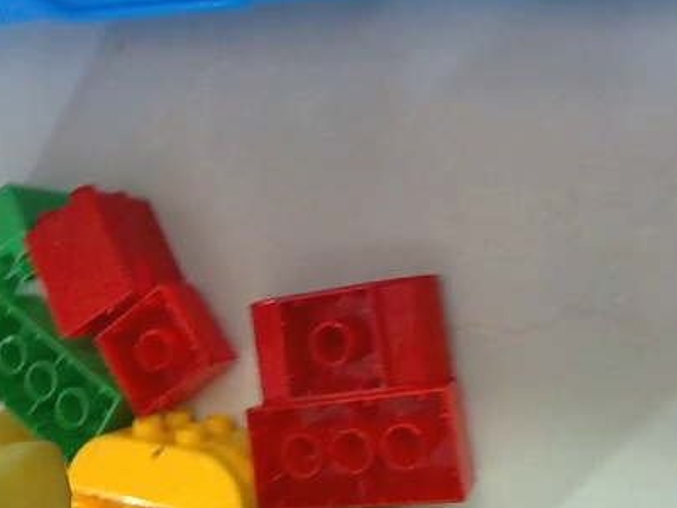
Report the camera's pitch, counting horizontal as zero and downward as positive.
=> 69°
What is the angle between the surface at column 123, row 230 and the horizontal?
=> 86°
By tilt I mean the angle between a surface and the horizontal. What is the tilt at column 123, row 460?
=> 2°
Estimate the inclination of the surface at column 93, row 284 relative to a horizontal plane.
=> 2°
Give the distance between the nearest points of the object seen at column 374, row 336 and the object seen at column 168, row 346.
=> 14 millimeters
